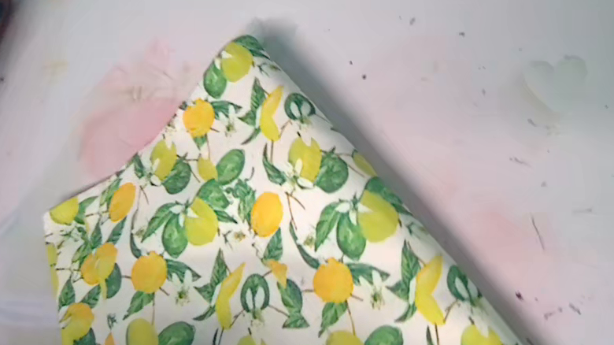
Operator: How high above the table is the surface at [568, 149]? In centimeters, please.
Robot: 0.0
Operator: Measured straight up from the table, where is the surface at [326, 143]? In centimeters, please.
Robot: 2.2
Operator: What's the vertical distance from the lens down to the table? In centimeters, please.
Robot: 29.0
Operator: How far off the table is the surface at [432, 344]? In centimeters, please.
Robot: 1.7
